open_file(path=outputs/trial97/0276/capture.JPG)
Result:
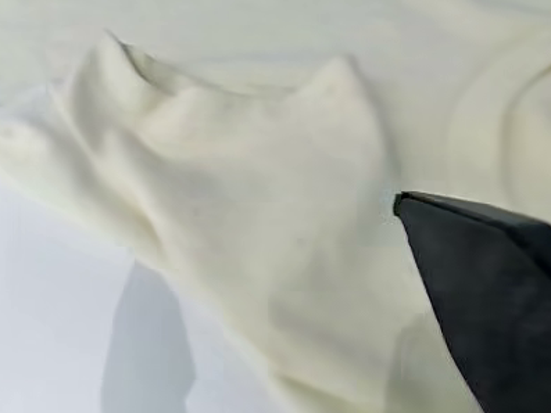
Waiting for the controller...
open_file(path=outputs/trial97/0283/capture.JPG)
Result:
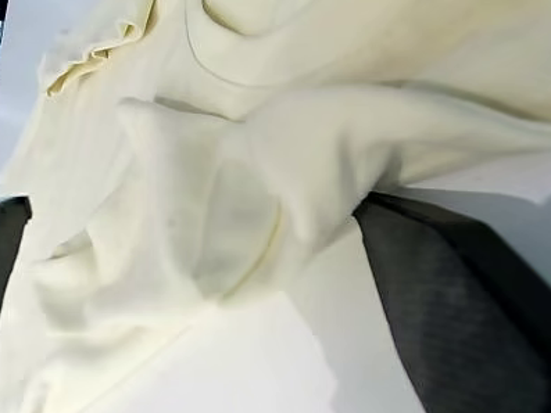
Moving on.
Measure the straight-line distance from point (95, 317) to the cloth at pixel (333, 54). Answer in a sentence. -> The straight-line distance between point (95, 317) and the cloth at pixel (333, 54) is 0.117m.
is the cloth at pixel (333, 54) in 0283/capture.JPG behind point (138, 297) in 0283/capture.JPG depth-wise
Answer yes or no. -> No
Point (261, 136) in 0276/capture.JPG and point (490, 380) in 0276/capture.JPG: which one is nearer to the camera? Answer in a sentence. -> Of point (261, 136) in 0276/capture.JPG and point (490, 380) in 0276/capture.JPG, nearest the camera position is point (490, 380) in 0276/capture.JPG.
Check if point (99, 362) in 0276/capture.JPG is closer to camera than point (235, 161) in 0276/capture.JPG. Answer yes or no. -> Yes
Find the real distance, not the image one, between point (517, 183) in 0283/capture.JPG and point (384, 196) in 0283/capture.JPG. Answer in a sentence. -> The segment joining point (517, 183) in 0283/capture.JPG and point (384, 196) in 0283/capture.JPG has a length of 0.026m.
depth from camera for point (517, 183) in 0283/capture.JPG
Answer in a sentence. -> Point (517, 183) in 0283/capture.JPG appears at a camera distance of 0.087m.
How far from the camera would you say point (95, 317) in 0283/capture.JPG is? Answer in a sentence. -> The distance from the camera to point (95, 317) in 0283/capture.JPG is 0.144m.
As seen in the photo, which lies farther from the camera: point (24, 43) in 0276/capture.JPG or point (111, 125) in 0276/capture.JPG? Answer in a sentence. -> Comparing how far point (24, 43) in 0276/capture.JPG and point (111, 125) in 0276/capture.JPG are from the camera, the farther is point (24, 43) in 0276/capture.JPG.
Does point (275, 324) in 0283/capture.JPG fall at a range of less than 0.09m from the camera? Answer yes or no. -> No
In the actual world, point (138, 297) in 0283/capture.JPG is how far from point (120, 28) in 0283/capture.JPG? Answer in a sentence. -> The Euclidean distance from point (138, 297) in 0283/capture.JPG to point (120, 28) in 0283/capture.JPG measures 0.149m.
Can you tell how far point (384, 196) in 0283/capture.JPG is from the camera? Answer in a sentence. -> The camera sees point (384, 196) in 0283/capture.JPG at a depth of 0.083m.
